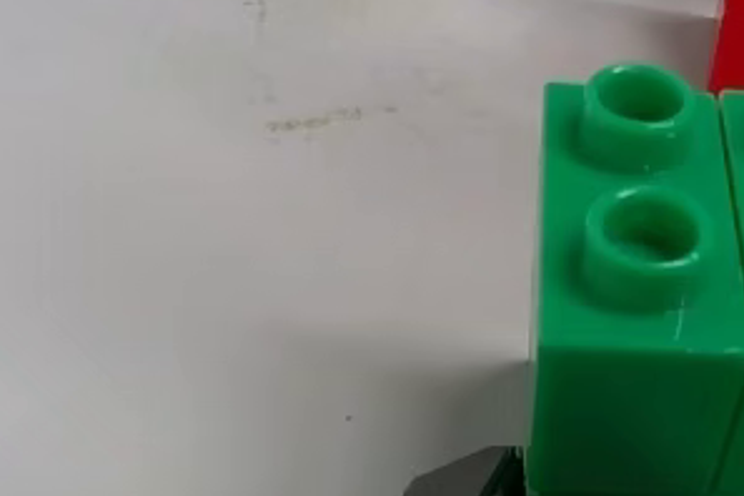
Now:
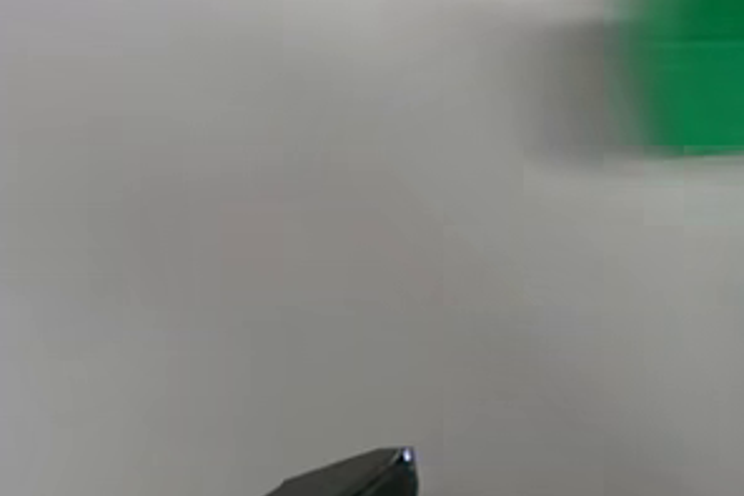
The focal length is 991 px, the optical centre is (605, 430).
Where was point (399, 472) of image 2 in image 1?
on the gripper
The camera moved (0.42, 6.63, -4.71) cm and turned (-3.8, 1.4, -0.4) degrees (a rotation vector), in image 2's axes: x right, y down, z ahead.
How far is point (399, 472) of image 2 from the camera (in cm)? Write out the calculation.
In image 1: it moves with the camera, so can't triangulate
Depth ≈ 9.7 cm
